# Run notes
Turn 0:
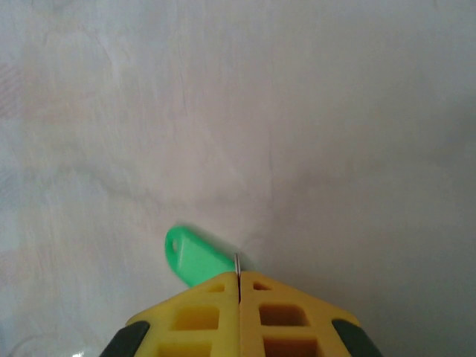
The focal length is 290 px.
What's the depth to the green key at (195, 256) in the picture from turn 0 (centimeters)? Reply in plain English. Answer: That's 11.7 cm.
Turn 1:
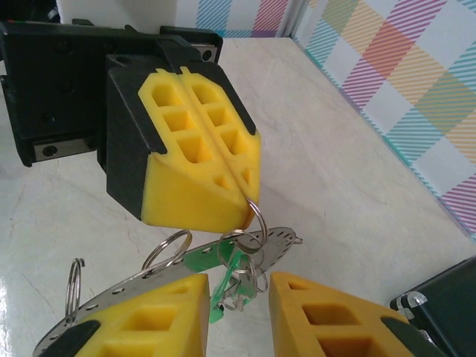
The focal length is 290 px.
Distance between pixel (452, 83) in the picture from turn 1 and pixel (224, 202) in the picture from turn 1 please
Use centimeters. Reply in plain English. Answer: ~62.8 cm
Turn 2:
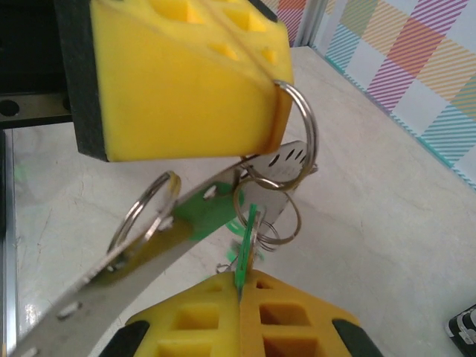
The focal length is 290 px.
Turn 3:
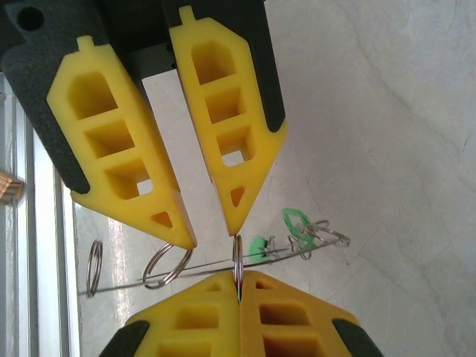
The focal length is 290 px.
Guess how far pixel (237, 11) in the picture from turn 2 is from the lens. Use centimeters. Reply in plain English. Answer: 7.6 cm, roughly.
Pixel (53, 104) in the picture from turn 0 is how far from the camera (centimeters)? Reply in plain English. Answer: About 20.9 cm.
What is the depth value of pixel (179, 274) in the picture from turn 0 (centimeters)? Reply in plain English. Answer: It's 12.5 cm away.
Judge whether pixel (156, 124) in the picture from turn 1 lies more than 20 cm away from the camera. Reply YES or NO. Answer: NO
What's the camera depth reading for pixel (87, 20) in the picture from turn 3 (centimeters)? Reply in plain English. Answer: That's 7.2 cm.
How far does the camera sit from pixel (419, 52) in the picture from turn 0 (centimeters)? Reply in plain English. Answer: Around 6.7 cm.
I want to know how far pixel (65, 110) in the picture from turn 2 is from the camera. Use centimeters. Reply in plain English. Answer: The camera is 11.2 cm from pixel (65, 110) in the picture from turn 2.
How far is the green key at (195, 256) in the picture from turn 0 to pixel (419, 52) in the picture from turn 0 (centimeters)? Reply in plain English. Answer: Estimated: 9.8 cm.
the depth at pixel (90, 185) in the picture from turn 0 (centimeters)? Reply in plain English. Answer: I'd say 18.0 cm.
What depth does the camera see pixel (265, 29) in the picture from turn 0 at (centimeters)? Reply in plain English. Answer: Around 9.2 cm.
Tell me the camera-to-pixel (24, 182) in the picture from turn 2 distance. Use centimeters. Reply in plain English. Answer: It's 40.5 cm away.
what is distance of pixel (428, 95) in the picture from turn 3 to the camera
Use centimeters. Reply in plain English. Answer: It's 34.6 cm away.
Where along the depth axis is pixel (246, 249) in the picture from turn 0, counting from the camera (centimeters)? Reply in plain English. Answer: Depth: 10.4 cm.
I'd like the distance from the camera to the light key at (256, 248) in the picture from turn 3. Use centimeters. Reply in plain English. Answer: The camera is 30.8 cm from the light key at (256, 248) in the picture from turn 3.
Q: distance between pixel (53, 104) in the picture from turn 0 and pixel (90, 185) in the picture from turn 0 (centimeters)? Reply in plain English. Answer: I'd say 7.7 cm.
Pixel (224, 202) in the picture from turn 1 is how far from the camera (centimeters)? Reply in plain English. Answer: Somewhere near 10.0 cm.
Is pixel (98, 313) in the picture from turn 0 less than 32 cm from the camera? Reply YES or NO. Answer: YES
